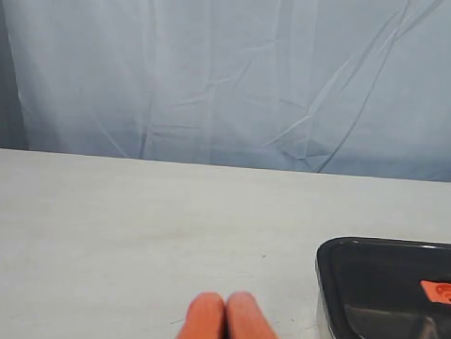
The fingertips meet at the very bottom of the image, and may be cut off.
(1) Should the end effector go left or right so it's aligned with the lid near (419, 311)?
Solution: right
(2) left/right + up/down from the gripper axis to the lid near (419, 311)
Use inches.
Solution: right by 5.3 in, then down by 4.2 in
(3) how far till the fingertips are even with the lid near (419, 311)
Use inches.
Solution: 6.8 in
